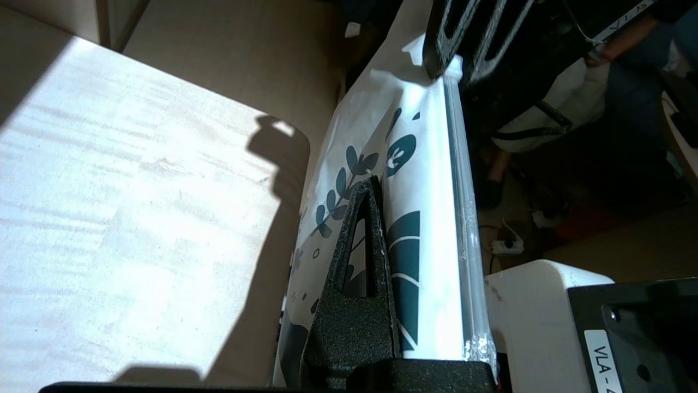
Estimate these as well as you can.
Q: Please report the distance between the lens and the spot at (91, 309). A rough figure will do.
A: Approximately 205 millimetres.
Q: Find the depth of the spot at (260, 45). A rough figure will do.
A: Approximately 1450 millimetres.
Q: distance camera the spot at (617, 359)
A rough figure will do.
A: Approximately 189 millimetres.
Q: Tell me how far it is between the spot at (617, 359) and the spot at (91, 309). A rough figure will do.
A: Approximately 296 millimetres.
